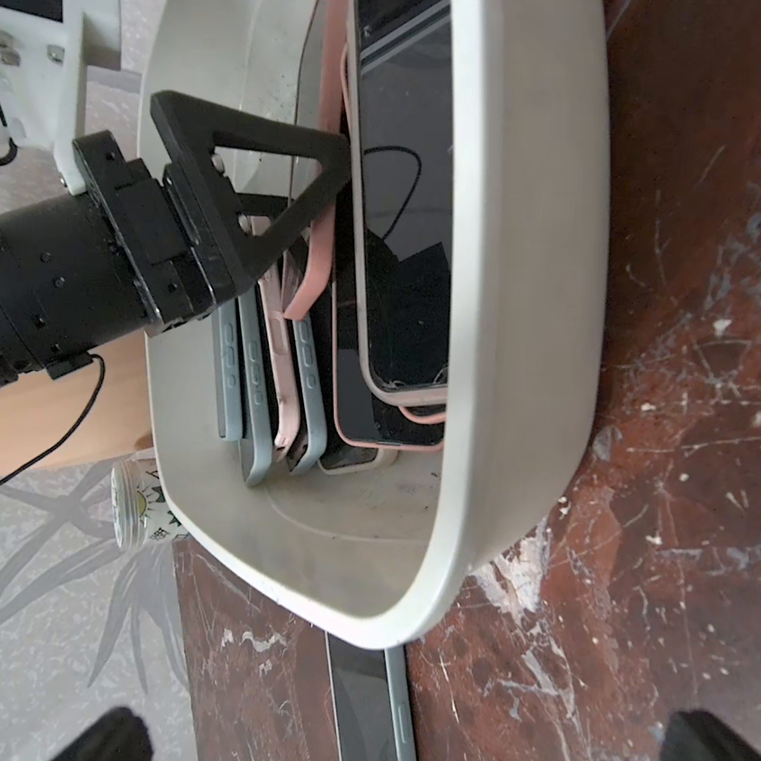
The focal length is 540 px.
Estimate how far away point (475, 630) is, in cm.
23.6
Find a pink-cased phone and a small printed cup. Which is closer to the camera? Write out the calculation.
Pink-cased phone: at (302, 281), depth ≈ 27.6 cm
Small printed cup: at (146, 523), depth ≈ 52.4 cm
Depths: 27.6 < 52.4
Closer to the camera: pink-cased phone
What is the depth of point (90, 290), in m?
0.212
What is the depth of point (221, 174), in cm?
20.7
